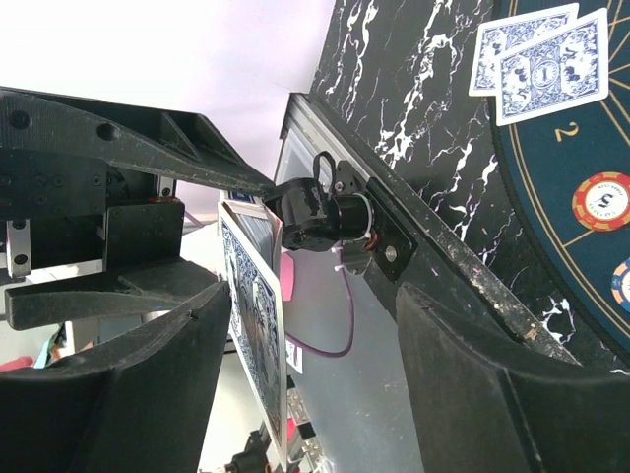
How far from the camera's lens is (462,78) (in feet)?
1.265

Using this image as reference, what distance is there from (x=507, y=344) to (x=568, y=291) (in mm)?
271

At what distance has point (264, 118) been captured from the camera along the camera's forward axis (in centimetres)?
73.3

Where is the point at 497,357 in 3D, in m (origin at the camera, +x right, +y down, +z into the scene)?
(0.037, 0.024, 0.077)

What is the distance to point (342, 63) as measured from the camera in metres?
0.573

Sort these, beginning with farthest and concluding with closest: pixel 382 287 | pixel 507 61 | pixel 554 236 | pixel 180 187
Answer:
pixel 180 187, pixel 382 287, pixel 507 61, pixel 554 236

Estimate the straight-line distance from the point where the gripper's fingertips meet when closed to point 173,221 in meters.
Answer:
0.128

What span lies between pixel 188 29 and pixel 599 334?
62.9 centimetres

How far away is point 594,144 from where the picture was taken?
0.282 metres

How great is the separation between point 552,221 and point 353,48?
1.221 ft

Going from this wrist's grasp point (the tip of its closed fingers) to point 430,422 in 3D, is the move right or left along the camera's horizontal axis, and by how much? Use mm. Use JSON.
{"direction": "right", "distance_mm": 34}

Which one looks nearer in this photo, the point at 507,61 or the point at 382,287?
the point at 507,61

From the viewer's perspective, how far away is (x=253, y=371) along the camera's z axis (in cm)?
14.5

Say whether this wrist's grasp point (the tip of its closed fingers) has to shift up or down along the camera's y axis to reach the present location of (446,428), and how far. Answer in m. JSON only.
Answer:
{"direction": "down", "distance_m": 0.027}

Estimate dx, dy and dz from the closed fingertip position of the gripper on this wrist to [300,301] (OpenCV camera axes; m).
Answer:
(-0.028, 0.099, 0.611)

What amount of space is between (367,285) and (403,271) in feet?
0.269

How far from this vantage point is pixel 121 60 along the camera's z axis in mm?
567

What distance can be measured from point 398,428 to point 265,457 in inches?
22.62

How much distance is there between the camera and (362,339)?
1.906 ft

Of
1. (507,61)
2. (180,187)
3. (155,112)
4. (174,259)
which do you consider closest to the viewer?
(155,112)

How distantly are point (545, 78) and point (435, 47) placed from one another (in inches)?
5.58

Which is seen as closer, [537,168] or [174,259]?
[174,259]

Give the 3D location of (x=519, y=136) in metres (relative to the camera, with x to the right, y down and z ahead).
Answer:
(0.177, -0.090, 0.332)

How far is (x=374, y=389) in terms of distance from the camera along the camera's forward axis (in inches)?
22.25

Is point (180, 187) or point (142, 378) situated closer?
point (142, 378)

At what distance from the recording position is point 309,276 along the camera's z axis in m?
0.721

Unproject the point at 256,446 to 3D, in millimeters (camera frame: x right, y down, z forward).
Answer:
(-151, 525, 977)
